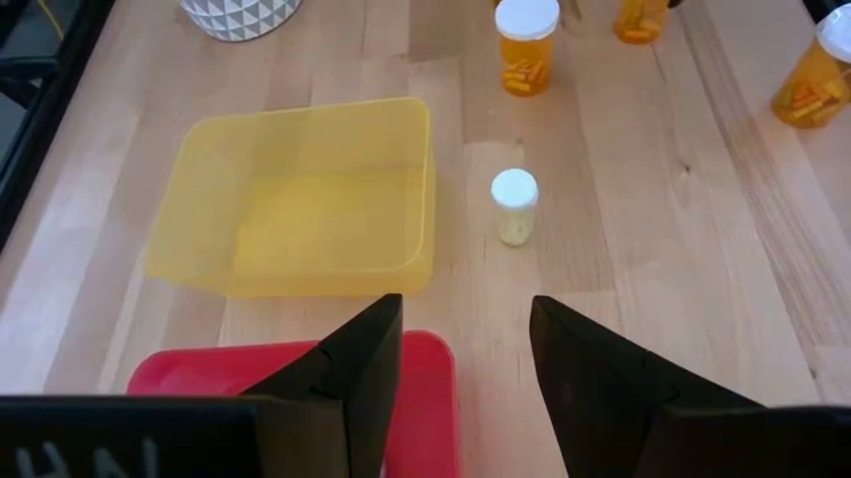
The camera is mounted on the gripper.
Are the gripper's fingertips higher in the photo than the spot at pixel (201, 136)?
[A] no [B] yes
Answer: A
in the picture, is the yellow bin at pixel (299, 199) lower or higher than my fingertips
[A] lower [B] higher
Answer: B
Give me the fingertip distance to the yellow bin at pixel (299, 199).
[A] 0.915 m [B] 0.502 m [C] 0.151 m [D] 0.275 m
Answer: D
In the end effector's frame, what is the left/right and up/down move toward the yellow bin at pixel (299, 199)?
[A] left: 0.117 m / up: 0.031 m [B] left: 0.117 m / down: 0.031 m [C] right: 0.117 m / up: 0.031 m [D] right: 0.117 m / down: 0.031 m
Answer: B
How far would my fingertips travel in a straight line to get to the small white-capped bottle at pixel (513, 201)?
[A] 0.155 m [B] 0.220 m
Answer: A
